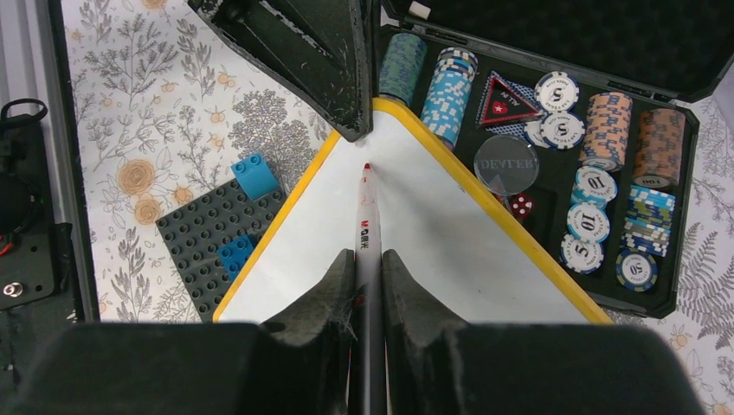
> Is the spot at pixel (531, 317) nearer the camera than the spot at pixel (143, 38), or is it the reverse?
the spot at pixel (531, 317)
> Give me the depth of the spot at pixel (12, 183). No need to be exact.
358 millimeters
> Distance of the spot at pixel (74, 243) from the lens? No need to be exact.
380 millimeters
> Depth estimate for the spot at pixel (501, 97), please. No need to be exact.
364 millimeters
> How far is the spot at pixel (143, 38) from the spot at pixel (501, 97)? No need to be exact.
408 millimeters
